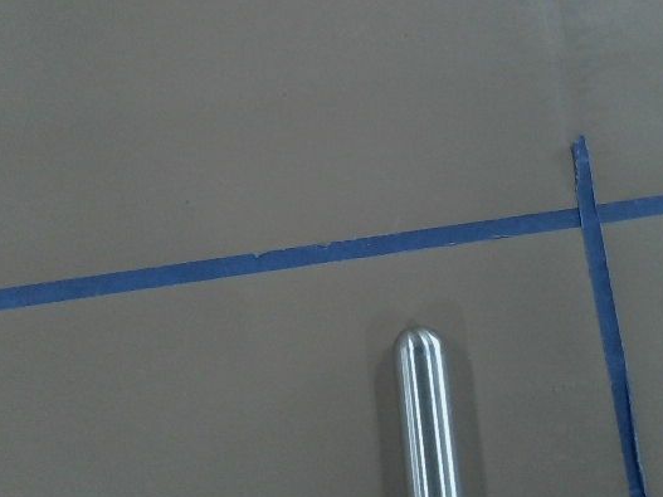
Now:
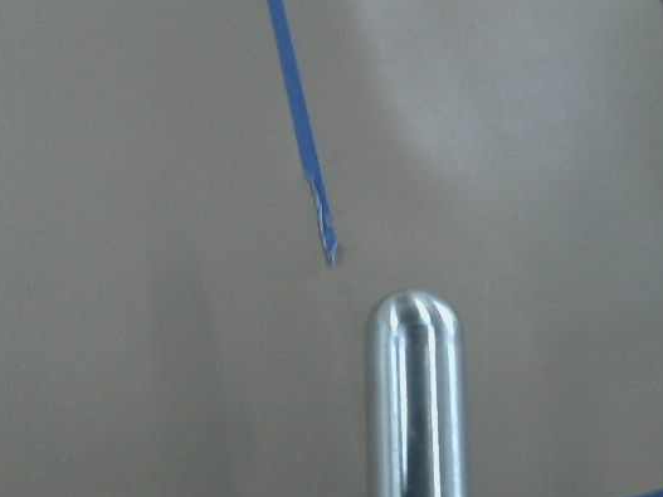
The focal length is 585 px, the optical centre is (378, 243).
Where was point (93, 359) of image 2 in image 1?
[304, 9]
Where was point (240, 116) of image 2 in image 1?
out of view
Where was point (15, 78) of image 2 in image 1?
out of view
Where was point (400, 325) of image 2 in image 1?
moved
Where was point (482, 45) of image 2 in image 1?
out of view
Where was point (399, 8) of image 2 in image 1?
out of view
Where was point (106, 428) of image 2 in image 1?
[323, 76]
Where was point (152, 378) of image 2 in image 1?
[364, 33]
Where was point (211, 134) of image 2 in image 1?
out of view
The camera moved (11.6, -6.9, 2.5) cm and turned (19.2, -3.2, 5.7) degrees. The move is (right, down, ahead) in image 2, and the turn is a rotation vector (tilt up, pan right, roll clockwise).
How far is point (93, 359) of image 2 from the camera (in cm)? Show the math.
Match in image 1: (304, 9)
Lens distortion: small
Corrected for the turn = (304, 9) rotated by (-19.2, 3.2, -5.7) degrees = (329, 223)
Parallax in x = 329 - 93 = 236 px
Pixels from centre = 329 - 378 = -49 px
Depth = (focal length * move right - pixels from centre * move ahead) / parallax = (585 * 11.6 - (-49) * 2.5) / 236 = (6786 - (-122.5)) / 236 = 6908.5 / 236 = 29.3 cm
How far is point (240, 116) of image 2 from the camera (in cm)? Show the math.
Match in image 1: out of view, so can't triangulate
Depth by eye ~ 35.3 cm
